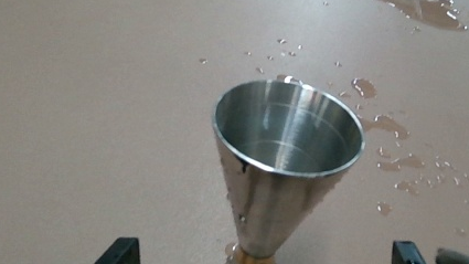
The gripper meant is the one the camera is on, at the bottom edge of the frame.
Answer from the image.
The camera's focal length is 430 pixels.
The gripper needs to line up with the metal jigger; what side-to-side move does that take? [mm] A rough figure will do.

8 mm right

I'd like the distance from the camera to the metal jigger. [mm] A rough figure will do.

156 mm

wrist view, how much up or down to line the jaws with the metal jigger? [mm] A rough figure will do.

49 mm up

